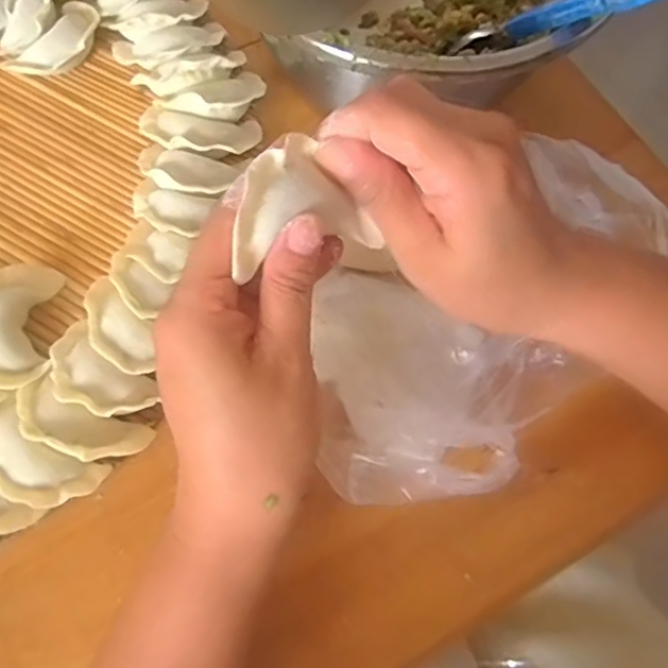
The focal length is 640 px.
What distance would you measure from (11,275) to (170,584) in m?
0.172

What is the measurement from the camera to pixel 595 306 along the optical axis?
0.251 meters

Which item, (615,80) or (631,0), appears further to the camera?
(615,80)

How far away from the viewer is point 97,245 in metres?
0.329

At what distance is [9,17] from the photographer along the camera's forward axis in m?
0.353

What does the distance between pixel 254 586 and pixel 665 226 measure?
269mm

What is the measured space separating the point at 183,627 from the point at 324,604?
93 millimetres

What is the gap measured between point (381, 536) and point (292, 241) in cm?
15.4

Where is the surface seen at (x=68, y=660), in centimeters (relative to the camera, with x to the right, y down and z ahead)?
(-11.4, 13.9, 27.8)

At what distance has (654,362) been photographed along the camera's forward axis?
0.860ft

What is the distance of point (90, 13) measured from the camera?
14.31 inches

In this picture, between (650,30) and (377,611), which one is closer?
(377,611)

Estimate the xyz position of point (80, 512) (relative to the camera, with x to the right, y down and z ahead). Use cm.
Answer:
(-11.8, 8.2, 29.7)

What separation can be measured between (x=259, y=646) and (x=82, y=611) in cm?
7.9

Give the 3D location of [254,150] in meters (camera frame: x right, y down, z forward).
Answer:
(-0.045, -0.103, 0.350)

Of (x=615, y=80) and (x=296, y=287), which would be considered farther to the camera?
(x=615, y=80)

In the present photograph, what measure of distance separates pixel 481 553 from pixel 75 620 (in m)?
0.183

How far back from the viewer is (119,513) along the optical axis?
0.296 metres

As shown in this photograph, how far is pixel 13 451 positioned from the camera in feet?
0.915

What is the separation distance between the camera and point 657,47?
5.240 feet

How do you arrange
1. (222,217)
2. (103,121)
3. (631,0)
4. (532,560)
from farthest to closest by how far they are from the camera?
(103,121), (532,560), (631,0), (222,217)

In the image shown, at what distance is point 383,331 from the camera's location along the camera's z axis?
31.6 cm

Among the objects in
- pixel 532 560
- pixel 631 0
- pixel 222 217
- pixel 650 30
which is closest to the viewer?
pixel 222 217
